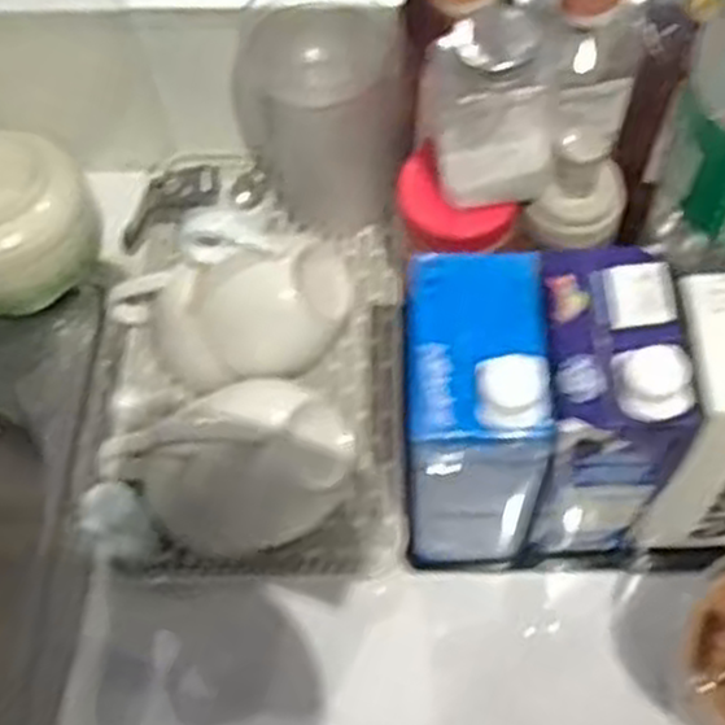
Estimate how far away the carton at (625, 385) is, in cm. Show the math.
Edge pixels: (625, 247), (610, 553)
Physical span ≈ 16.4 cm
Span in pixels = √((625 − 610)² + (553 − 247)²) = 306 px
Focal length ≈ 1020 px
Depth = focal length × physical span / span in pixels = 1020 × 16.4 / 306 = 54.7 cm
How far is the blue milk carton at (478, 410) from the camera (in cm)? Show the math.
Edge pixels: (474, 253), (480, 566)
Physical span ≈ 16.8 cm
Span in pixels = √((480 − 474)² + (566 − 253)²) = 313 px
Depth = focal length × physical span / span in pixels = 1020 × 16.8 / 313 = 54.7 cm
